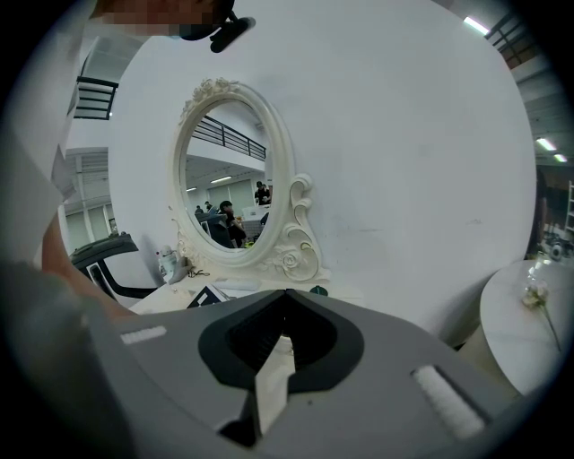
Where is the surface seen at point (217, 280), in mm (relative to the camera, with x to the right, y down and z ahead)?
(-258, 208, 459)

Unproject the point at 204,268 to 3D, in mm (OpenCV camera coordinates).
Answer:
(-379, 202, 558)

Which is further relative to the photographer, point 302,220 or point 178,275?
point 178,275

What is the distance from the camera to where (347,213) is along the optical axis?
0.351 m

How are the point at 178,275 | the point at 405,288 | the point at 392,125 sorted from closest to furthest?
the point at 392,125 < the point at 405,288 < the point at 178,275

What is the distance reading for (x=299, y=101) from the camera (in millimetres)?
295

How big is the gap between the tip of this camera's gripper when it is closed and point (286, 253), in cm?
29.8

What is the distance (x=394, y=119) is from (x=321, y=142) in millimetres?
219

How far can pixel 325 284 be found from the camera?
39.6 centimetres

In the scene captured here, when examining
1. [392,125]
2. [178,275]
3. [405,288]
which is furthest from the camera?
[178,275]

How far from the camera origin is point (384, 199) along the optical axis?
31.5cm

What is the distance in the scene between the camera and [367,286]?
397mm

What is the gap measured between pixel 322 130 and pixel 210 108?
1.409 ft

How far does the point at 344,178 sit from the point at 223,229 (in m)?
1.373

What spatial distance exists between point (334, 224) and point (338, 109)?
12.41 inches

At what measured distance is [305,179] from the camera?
338 millimetres

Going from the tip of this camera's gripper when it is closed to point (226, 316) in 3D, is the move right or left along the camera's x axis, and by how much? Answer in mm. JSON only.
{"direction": "left", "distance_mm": 25}

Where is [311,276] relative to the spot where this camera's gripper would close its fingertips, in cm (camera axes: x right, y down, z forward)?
(8.7, 10.7, 29.6)

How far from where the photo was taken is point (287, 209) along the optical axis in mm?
368

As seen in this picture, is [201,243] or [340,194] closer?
[340,194]

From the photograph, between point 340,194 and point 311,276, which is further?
point 311,276

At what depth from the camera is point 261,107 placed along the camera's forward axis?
1.000 feet

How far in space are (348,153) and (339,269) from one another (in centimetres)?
34.2

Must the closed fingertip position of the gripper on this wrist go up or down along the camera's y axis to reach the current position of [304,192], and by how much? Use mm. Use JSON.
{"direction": "up", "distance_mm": 143}

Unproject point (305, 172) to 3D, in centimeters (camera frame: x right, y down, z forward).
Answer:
(5.2, -14.1, 34.6)

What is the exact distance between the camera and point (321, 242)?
15.48 inches

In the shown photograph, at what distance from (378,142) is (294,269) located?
1.419 feet
